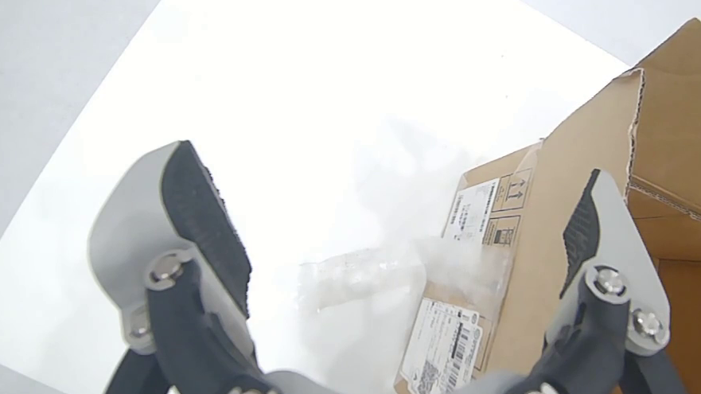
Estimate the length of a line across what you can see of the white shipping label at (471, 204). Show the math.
Real size ≈ 5.8 cm
Edge pixels: (461, 240), (478, 184)
Size in pixels = √((478 - 461)² + (240 - 184)²) = 59 px
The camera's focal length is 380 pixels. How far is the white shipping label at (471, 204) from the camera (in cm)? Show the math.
Distance from the camera = focal length · real size / size in pixels = 380 · 5.8 / 59 = 37.4 cm
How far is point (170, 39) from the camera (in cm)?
38.8
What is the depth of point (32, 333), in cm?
30.9
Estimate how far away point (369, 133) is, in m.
0.424
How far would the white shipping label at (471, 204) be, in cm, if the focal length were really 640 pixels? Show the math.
Distance from the camera = focal length · real size / size in pixels = 640 · 5.8 / 59 = 62.9 cm
